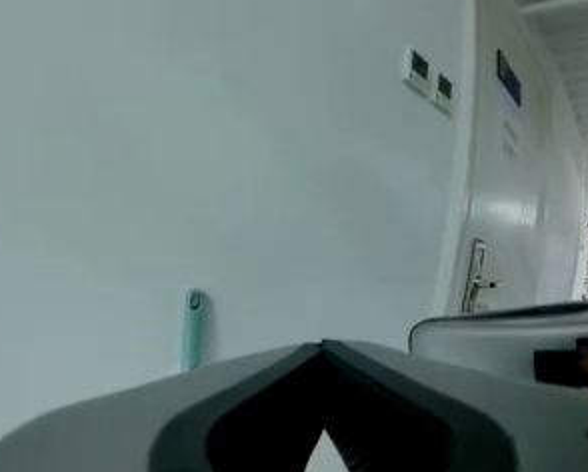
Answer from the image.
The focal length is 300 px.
Which is nearer to the camera, would you say: pixel <423, 33> or pixel <229, 161>?
A. pixel <229, 161> B. pixel <423, 33>
Answer: A
Of the two, pixel <89, 145> and pixel <551, 113>, which is closest to the camera?
A. pixel <89, 145> B. pixel <551, 113>
Answer: A
Which is closer to where the photo was taken from, pixel <577, 129> or pixel <329, 97>?
A. pixel <577, 129> B. pixel <329, 97>
Answer: B
What distance is pixel <135, 343> from the camera at?
A. 93.6 cm B. 35.4 cm C. 57.6 cm D. 21.8 cm
Answer: B
Between pixel <329, 97> and pixel <229, 161>, how far is it?
A. 20.7 cm B. 30.6 cm
Answer: A
